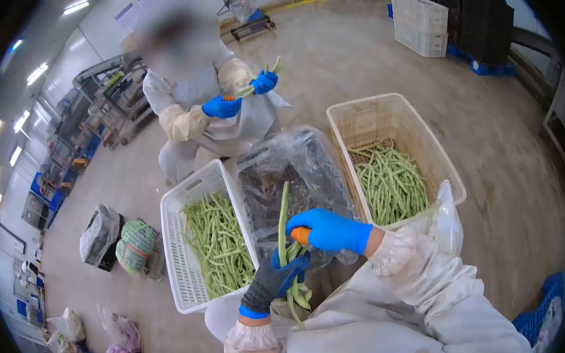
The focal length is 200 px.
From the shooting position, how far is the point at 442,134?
106.8 centimetres

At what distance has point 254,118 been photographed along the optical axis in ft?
3.158

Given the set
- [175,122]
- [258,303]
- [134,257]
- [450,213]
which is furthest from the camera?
[134,257]

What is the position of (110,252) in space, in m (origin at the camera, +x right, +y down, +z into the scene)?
(-1.715, 0.701, 1.341)

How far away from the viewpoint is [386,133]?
1.071 metres

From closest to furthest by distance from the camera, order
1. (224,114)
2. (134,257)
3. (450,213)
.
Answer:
(450,213) → (224,114) → (134,257)

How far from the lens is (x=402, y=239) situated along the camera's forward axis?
0.816 feet

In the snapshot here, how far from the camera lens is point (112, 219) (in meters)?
1.266

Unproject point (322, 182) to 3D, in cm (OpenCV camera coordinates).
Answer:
(16.6, 2.6, 81.8)

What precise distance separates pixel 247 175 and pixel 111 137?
12.522ft

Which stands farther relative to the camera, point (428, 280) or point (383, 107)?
point (383, 107)

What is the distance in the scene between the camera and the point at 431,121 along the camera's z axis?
117.8 cm

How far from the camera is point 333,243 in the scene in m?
0.291

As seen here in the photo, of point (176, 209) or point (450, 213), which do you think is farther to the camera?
point (176, 209)

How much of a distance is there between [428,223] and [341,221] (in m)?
0.260

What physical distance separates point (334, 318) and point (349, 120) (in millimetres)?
911

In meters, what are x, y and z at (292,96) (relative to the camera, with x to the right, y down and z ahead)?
(0.080, -0.689, 1.639)

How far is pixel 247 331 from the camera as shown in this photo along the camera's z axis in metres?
0.265

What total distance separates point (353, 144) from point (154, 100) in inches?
41.49

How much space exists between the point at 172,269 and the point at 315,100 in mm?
1540

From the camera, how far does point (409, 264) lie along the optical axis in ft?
0.709

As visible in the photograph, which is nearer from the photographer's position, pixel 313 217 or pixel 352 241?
pixel 352 241

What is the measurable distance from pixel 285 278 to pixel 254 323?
0.333 ft
